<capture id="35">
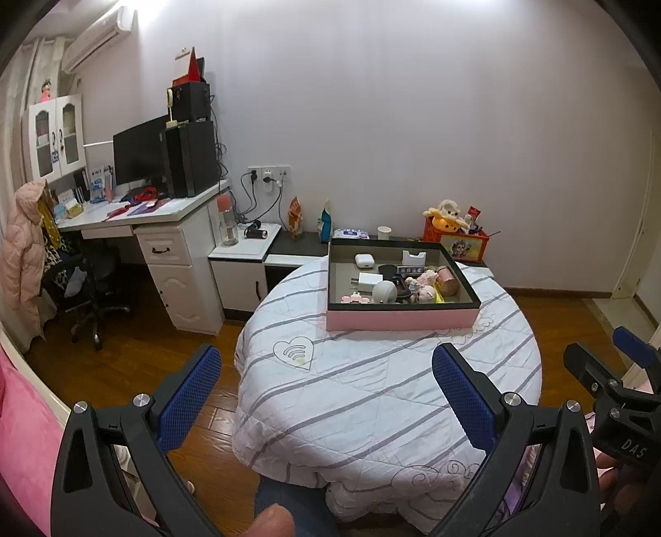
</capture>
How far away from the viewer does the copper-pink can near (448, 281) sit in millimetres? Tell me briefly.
The copper-pink can near (448, 281) sits about 482 mm away.
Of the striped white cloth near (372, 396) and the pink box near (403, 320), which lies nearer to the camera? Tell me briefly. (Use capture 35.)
Should be the striped white cloth.
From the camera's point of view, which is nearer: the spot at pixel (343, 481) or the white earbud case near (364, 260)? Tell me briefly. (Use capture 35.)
The spot at pixel (343, 481) is the nearer one.
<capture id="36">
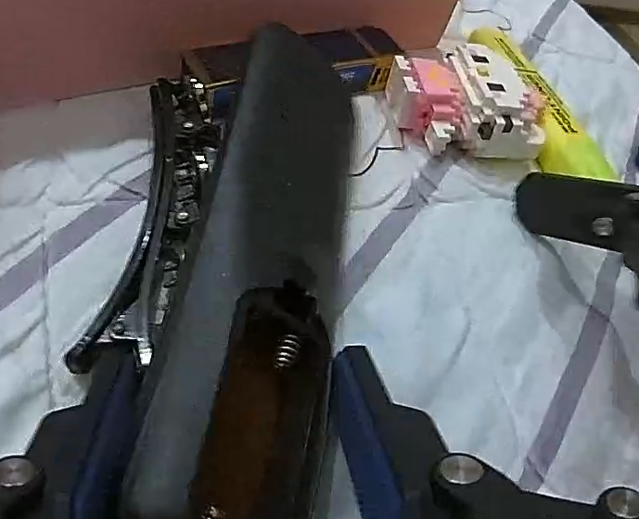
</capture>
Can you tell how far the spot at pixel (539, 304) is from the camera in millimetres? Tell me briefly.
About 160 mm from the camera.
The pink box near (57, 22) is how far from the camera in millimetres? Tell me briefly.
The camera is 135 mm from the pink box near (57, 22).
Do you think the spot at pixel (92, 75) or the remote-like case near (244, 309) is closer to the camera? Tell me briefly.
The remote-like case near (244, 309) is closer to the camera.
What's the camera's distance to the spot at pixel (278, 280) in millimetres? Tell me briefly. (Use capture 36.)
Approximately 115 mm.
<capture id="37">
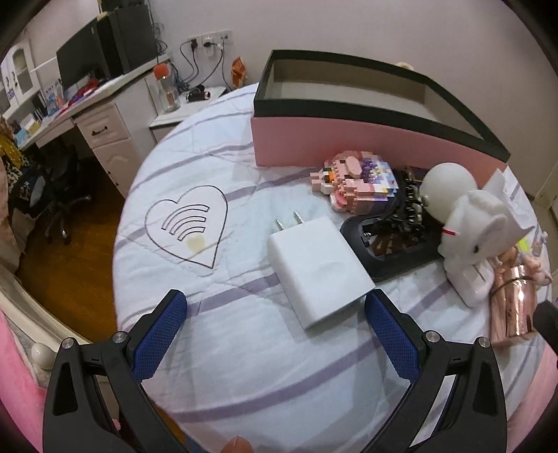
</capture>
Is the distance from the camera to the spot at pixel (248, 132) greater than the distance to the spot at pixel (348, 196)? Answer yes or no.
Yes.
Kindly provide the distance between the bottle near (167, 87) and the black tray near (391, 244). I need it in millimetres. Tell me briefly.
Close to 1097 mm.
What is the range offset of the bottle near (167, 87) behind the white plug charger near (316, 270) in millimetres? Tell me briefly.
Roughly 660 mm.
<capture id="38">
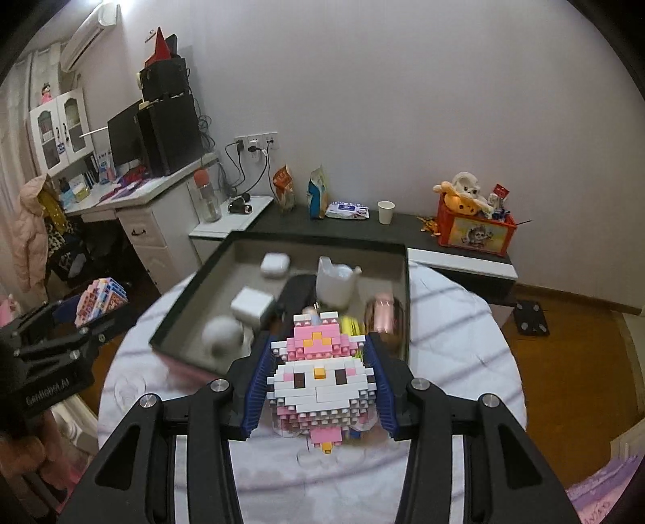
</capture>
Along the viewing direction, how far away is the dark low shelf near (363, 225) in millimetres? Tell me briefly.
Its depth is about 1065 mm.
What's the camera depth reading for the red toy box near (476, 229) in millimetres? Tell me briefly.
Somewhere near 833 mm.
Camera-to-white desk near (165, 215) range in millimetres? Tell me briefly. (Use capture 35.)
That's 917 mm.
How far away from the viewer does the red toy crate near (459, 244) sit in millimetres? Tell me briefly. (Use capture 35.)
About 1188 mm.
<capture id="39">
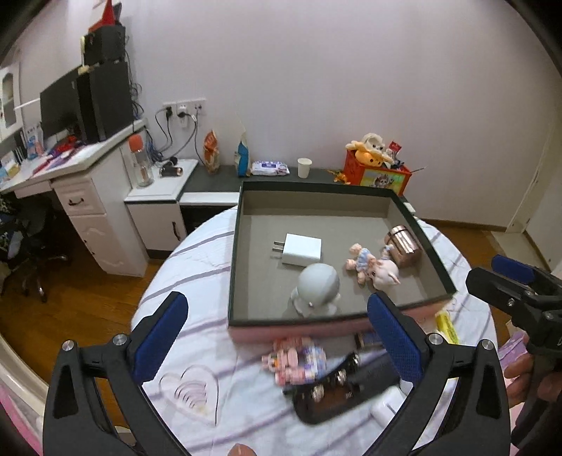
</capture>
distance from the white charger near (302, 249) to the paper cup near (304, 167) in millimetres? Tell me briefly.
~870 mm
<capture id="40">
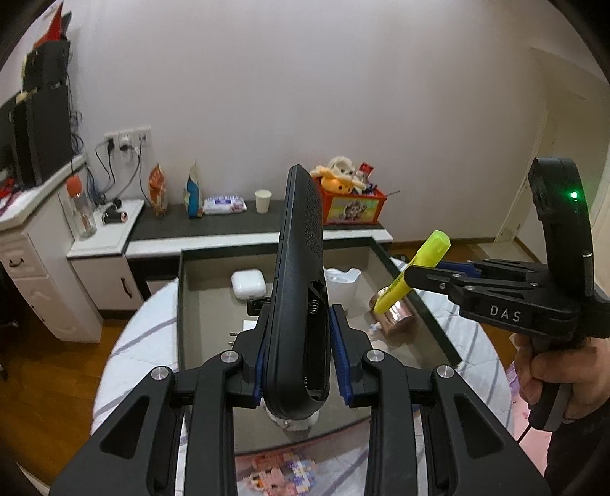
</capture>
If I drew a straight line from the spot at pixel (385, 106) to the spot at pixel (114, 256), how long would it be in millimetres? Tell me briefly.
Roughly 1425 mm in a straight line.
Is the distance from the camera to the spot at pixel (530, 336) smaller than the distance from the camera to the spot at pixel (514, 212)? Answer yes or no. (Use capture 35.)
Yes.
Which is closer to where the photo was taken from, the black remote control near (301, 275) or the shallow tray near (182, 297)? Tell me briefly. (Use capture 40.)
Going with the black remote control.
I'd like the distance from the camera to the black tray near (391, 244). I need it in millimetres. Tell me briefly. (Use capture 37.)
Roughly 118 mm.
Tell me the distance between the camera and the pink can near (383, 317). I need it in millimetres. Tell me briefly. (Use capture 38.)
Looks like 261 mm.
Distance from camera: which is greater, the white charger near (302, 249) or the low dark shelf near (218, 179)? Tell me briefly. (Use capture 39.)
That's the low dark shelf.
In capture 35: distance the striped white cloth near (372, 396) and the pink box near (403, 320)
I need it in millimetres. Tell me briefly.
approx 151 mm
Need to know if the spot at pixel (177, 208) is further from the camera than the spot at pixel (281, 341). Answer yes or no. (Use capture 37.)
Yes.
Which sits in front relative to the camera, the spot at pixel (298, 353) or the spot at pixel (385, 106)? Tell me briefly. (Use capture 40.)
The spot at pixel (298, 353) is closer to the camera.
